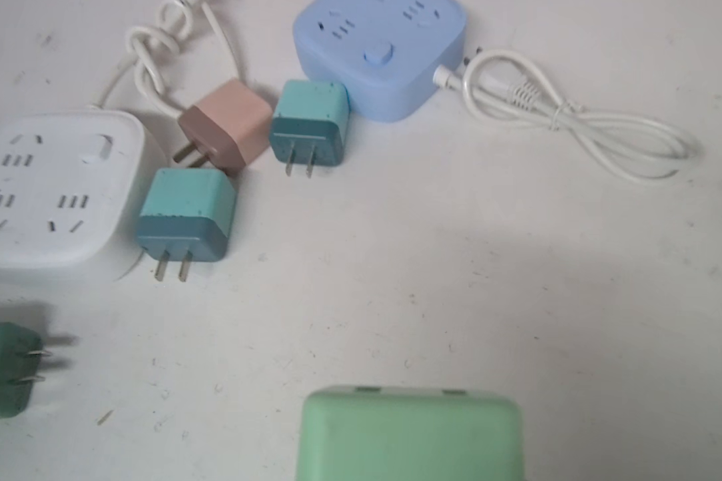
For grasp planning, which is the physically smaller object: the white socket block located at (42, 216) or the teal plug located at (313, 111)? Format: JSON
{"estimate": "teal plug"}
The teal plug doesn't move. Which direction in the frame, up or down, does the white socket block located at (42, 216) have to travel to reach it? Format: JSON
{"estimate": "up"}
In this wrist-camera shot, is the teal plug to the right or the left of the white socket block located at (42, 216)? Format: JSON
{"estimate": "right"}
